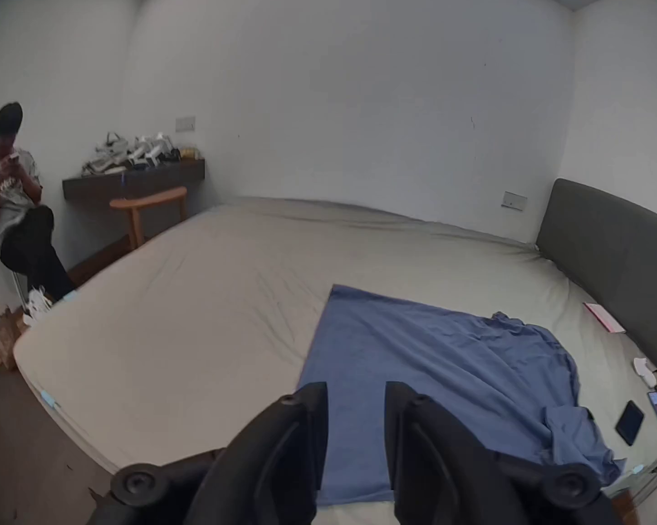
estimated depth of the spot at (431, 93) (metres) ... 1.144
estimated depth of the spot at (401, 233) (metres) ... 1.179
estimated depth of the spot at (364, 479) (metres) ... 0.263
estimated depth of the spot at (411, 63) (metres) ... 1.090
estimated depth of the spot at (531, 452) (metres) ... 0.259
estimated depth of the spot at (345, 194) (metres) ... 1.475
